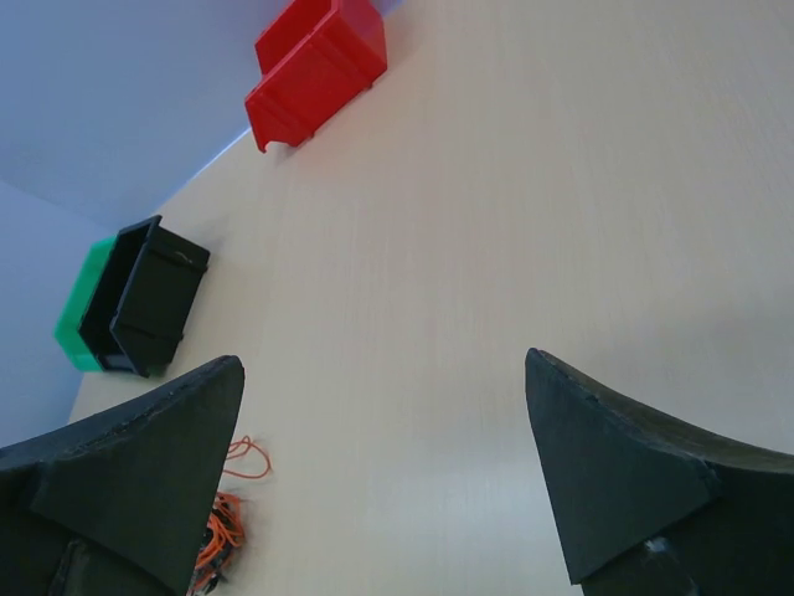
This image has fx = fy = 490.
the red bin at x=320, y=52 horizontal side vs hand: left
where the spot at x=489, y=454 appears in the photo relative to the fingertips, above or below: below
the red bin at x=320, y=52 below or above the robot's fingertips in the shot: above
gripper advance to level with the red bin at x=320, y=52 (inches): 15.7
